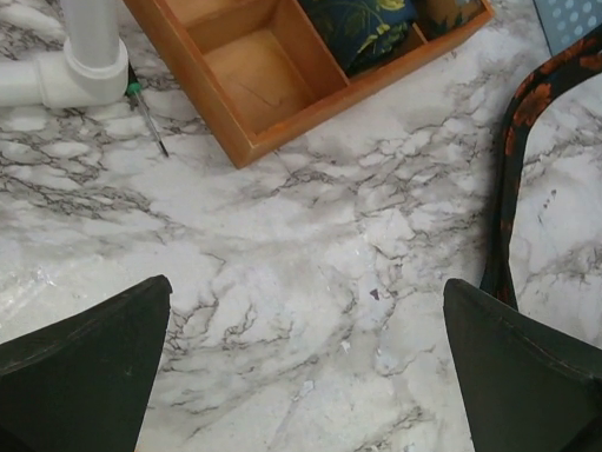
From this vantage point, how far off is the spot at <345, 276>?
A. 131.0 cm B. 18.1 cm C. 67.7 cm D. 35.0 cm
D
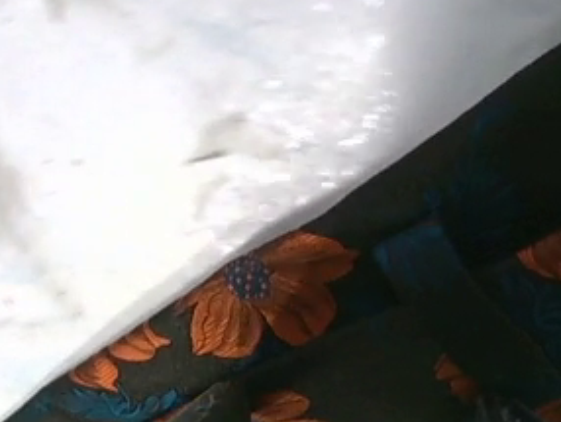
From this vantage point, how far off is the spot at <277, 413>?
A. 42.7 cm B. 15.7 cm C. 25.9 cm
B
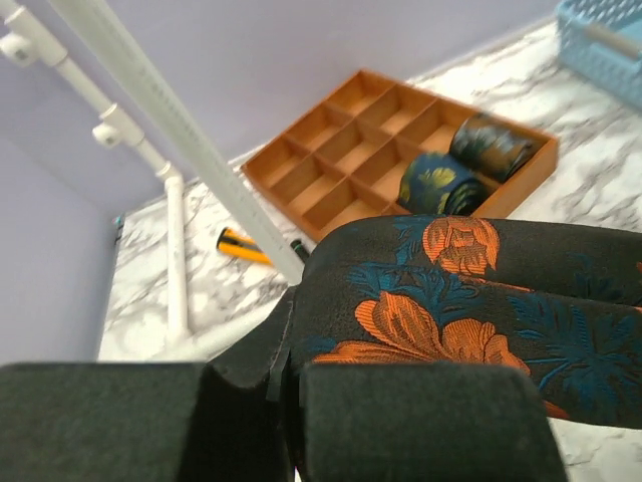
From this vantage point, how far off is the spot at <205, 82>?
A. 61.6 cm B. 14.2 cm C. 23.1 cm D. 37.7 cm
A
